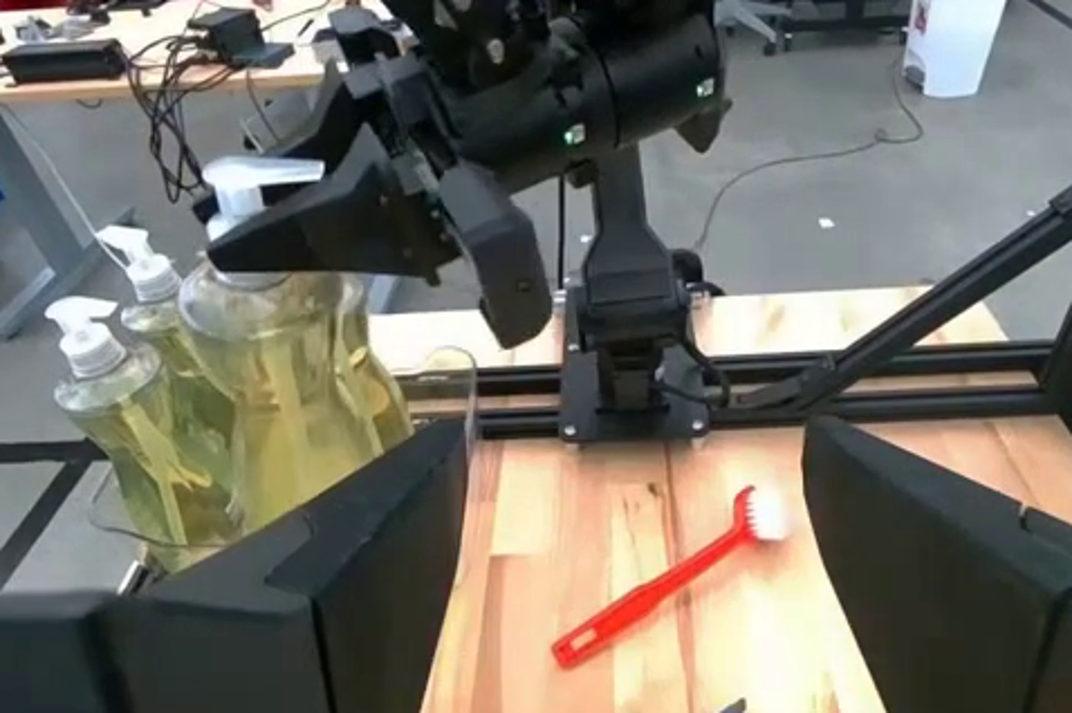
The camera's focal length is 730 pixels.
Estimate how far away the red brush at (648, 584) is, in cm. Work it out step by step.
Actual size ≈ 18.3 cm
Edges: (559, 639), (779, 504)
Apparent size = √((779 - 559)² + (639 - 504)²) = 258 px
Distance = focal length · actual size / apparent size = 730 · 18.3 / 258 = 51.8 cm
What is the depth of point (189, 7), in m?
2.04
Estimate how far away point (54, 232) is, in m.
2.46
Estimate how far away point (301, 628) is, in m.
0.06
